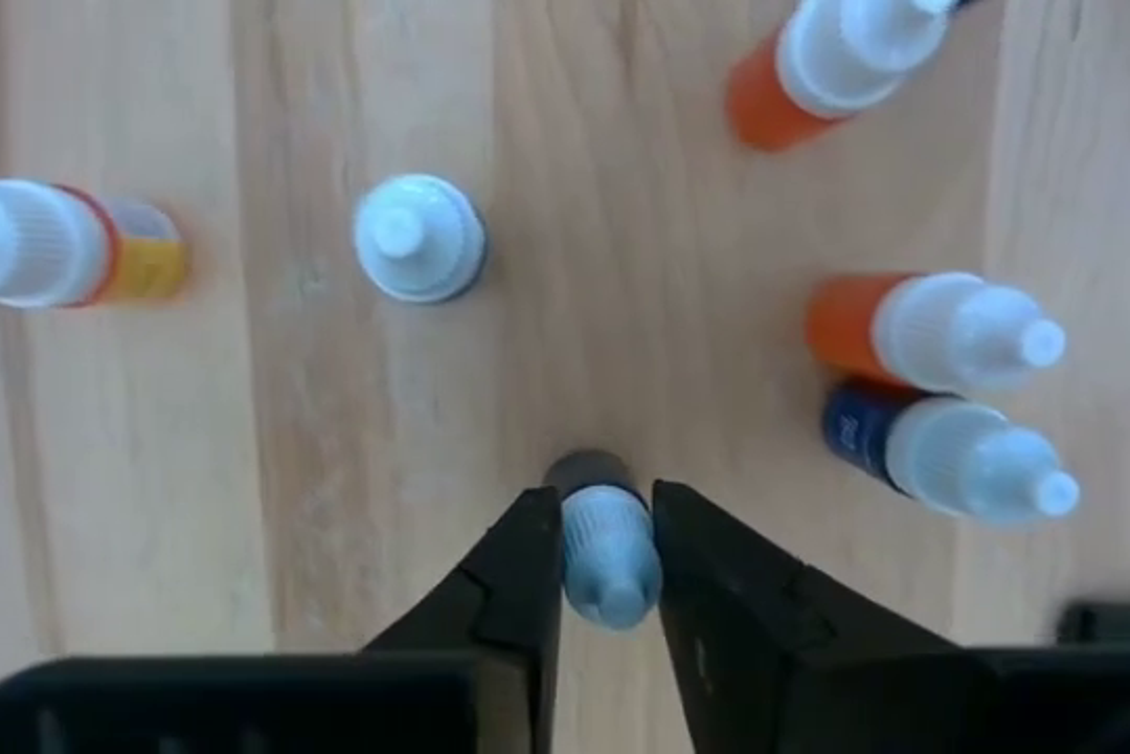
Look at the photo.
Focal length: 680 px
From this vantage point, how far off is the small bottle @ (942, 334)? The small bottle @ (942, 334) sits about 88 mm away.
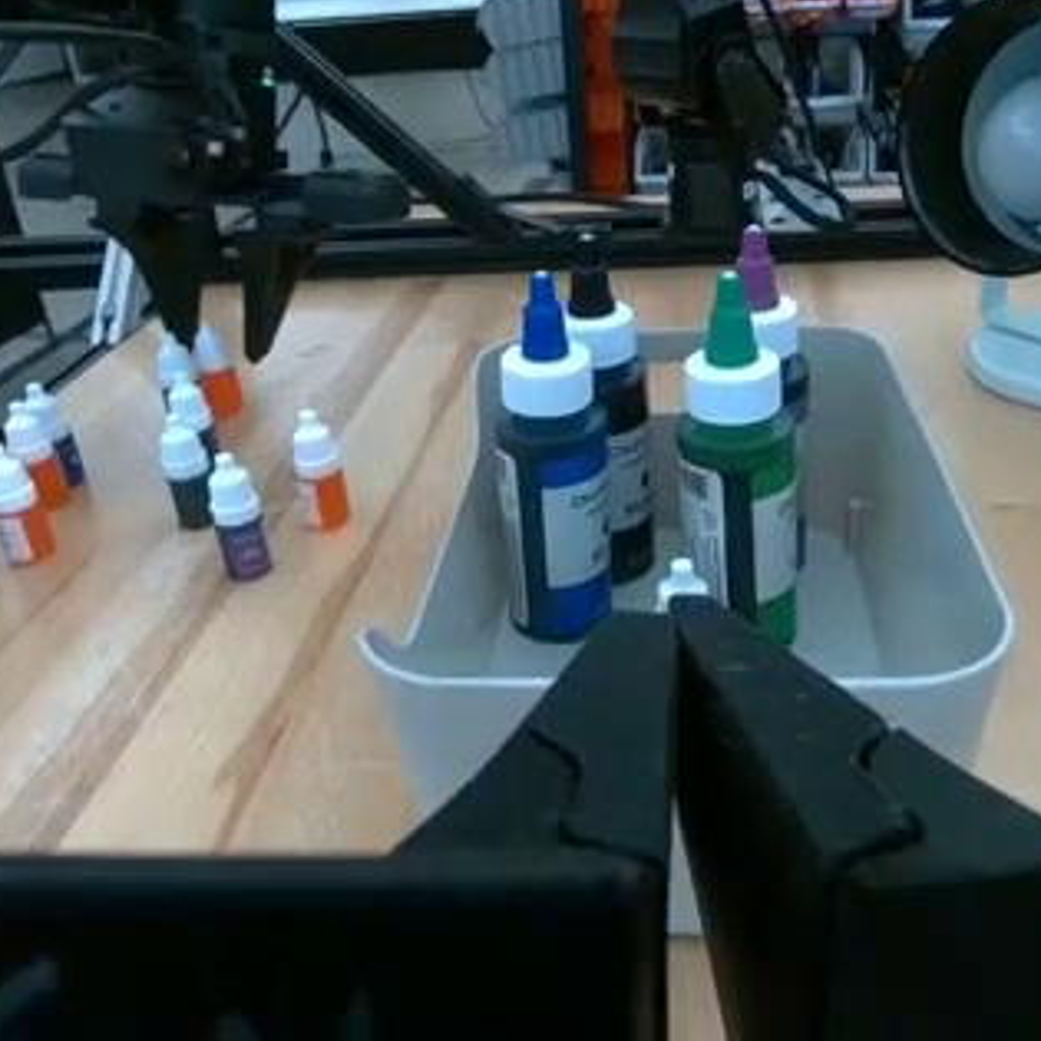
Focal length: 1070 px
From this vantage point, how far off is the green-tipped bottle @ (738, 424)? The green-tipped bottle @ (738, 424) sits about 299 mm away.
